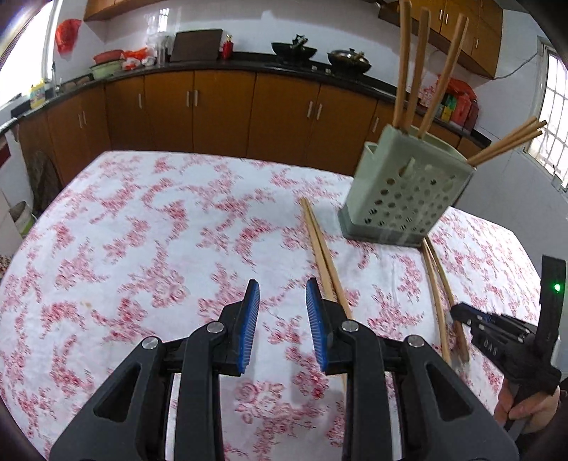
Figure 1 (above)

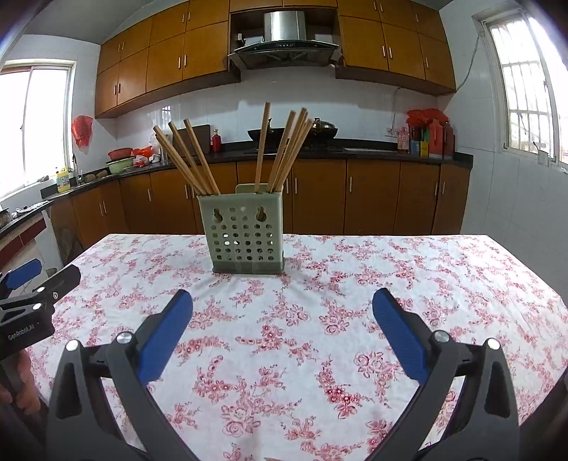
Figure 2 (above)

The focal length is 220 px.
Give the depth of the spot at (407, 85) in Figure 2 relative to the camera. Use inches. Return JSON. {"value_in": 57.6}
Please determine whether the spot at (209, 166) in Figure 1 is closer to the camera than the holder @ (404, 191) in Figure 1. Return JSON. {"value": false}
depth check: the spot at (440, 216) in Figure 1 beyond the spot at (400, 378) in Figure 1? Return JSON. {"value": true}
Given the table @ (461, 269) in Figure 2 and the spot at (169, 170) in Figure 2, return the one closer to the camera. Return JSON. {"value": "table @ (461, 269) in Figure 2"}
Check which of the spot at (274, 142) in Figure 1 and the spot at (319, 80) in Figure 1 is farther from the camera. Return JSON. {"value": "spot at (274, 142) in Figure 1"}
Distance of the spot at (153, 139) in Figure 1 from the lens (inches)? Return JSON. {"value_in": 49.1}
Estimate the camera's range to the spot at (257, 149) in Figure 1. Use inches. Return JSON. {"value_in": 53.3}
